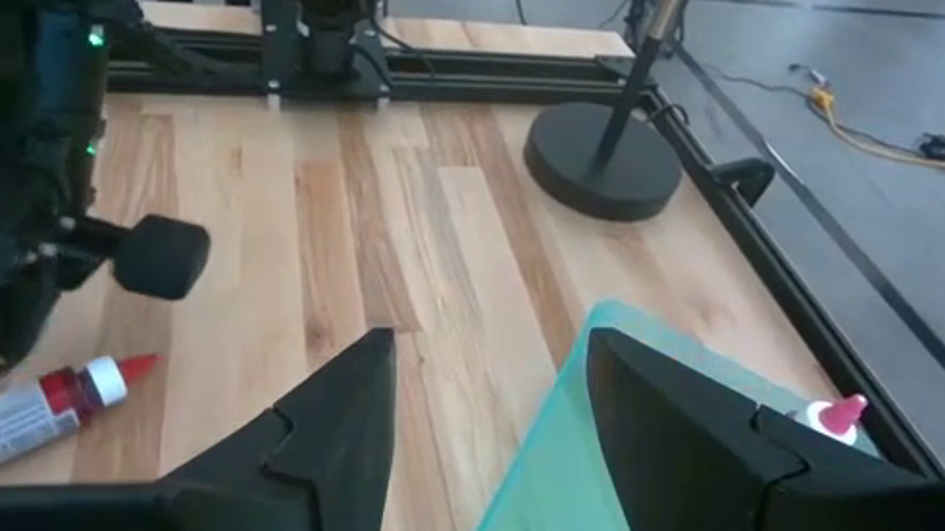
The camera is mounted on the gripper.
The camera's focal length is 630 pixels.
Q1. The bottle at (4, 426) would end up on which side, left or right, if the picture were turned through 360°?
A1. left

Q2. In a 1x2 grid whose cells are indexed by decreasing x, which cell contains the white cap at (104, 368), column 0 or column 1?
A2. column 1

Q3. Viewed in portrait after a clockwise quarter-turn, does the bottle at (4, 426) lie toward the bottom or top?
A3. top

Q4. For the white cap at (104, 368) to come late in a sideways sweep across the picture, which side should the sweep start on, left or right?
A4. right

